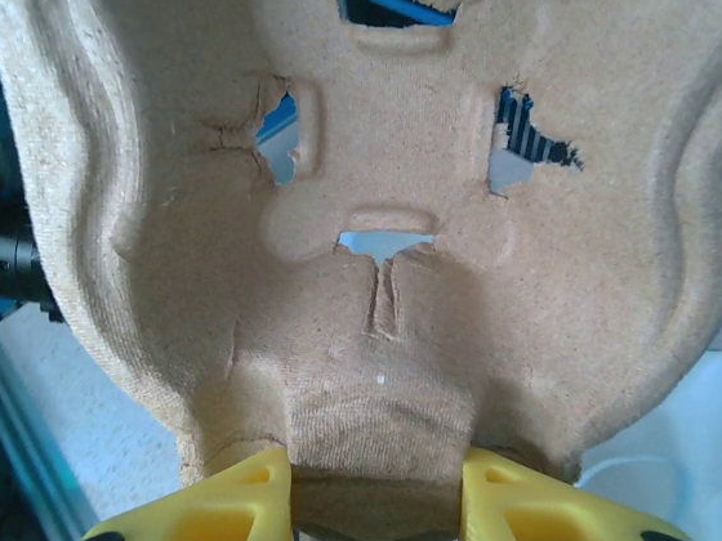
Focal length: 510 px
Say the depth of point (286,536).
6 cm

Work out which of point (74,70) and point (239,215) is closer to the camera.
point (74,70)

Depth estimate for point (637,224), please.
8 cm

From this vantage point, how far off is point (175,344)?
8 cm

I want to know how far point (175,344) is from point (637,224).
8 cm

Say the depth of point (422,348).
9 cm

